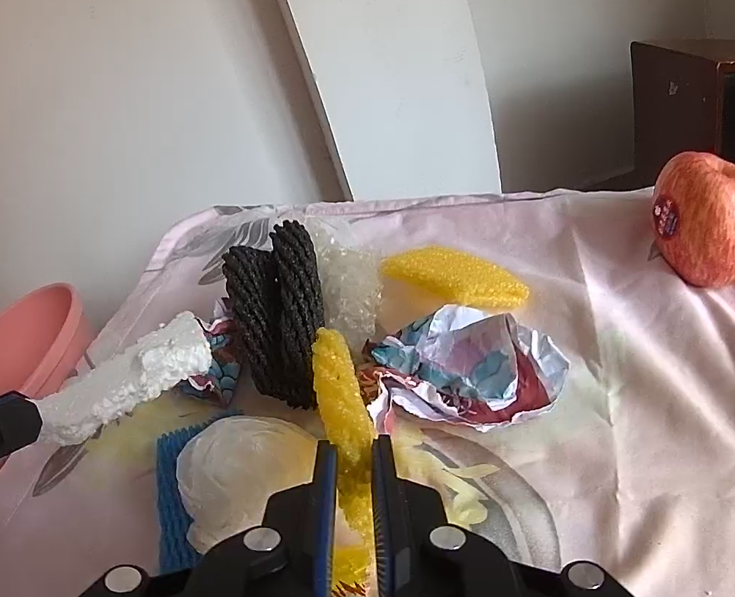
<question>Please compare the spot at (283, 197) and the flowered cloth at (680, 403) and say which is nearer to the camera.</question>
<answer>the flowered cloth at (680, 403)</answer>
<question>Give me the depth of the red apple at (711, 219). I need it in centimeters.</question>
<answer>19.3 cm</answer>
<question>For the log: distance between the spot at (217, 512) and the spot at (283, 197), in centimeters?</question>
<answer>71.5 cm</answer>
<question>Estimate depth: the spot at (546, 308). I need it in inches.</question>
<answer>9.6 in</answer>
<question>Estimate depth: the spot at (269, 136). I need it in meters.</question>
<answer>0.732 m</answer>
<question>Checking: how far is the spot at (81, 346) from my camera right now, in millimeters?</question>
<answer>328 mm</answer>
